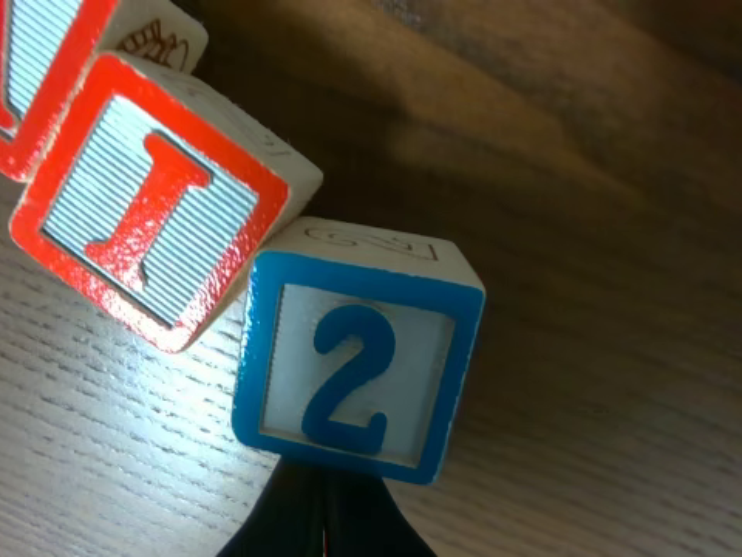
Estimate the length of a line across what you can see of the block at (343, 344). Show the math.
Physical size ≈ 2.9 cm
Edge pixels: (245, 326), (465, 368)
Size in the image = √((465 - 245)² + (368 - 326)²) = 224 px
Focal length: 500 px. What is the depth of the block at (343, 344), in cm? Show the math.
Distance = focal length × physical size / size in the image = 500 × 2.9 / 224 = 6.5 cm
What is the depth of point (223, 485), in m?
0.110
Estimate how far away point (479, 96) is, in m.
0.083
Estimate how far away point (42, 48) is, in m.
0.064
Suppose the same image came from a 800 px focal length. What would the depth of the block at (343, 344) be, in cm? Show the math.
Distance = focal length × physical size / size in the image = 800 × 2.9 / 224 = 10.4 cm
